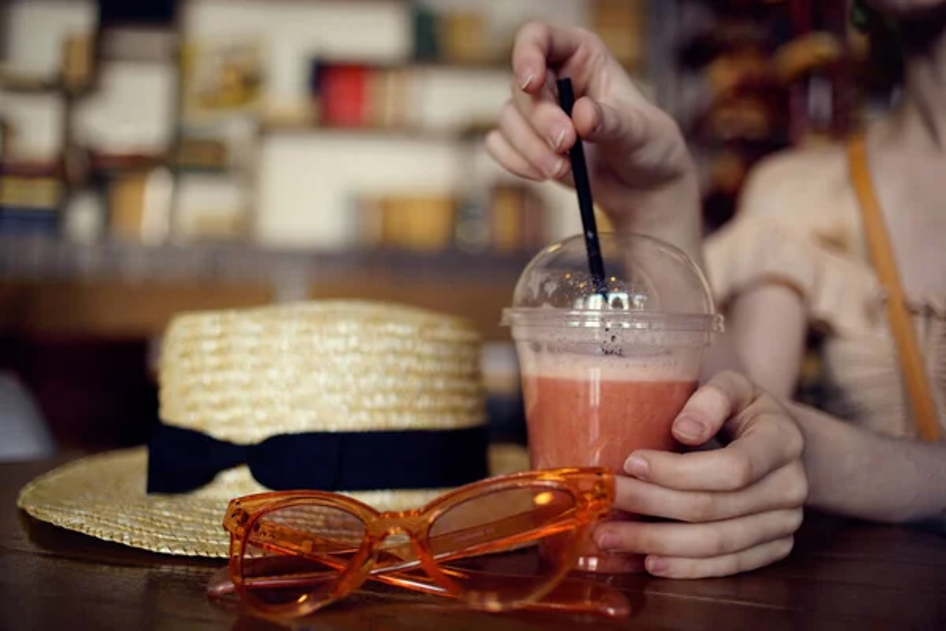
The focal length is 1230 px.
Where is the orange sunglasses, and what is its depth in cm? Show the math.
Pixel: (423, 545)
Opposite edges: (230, 554), (609, 513)
Size in pixels = √((609 - 230)² + (554 - 513)²) = 381 px
Actual size ≈ 15.2 cm
Depth = focal length × actual size / size in pixels = 1230 × 15.2 / 381 = 49.1 cm
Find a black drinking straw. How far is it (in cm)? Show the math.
Pixel: (584, 193)
Opposite edges: (563, 79), (606, 298)
Size in pixels = √((606 - 563)² + (298 - 79)²) = 223 px
Actual size ≈ 10.3 cm
Depth = focal length × actual size / size in pixels = 1230 × 10.3 / 223 = 56.8 cm
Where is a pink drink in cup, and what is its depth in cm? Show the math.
Pixel: (607, 357)
Opposite edges: (579, 568), (626, 237)
Size in pixels = √((626 - 579)² + (568 - 237)²) = 334 px
Actual size ≈ 14.4 cm
Depth = focal length × actual size / size in pixels = 1230 × 14.4 / 334 = 53.0 cm
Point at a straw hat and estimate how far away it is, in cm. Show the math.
Pixel: (287, 420)
Opposite edges: (18, 500), (476, 363)
Size in pixels = √((476 - 18)² + (500 - 363)²) = 478 px
Actual size ≈ 23.8 cm
Depth = focal length × actual size / size in pixels = 1230 × 23.8 / 478 = 61.2 cm
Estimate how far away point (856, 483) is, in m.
0.607
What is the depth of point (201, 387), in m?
0.623
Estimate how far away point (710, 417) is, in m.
0.514
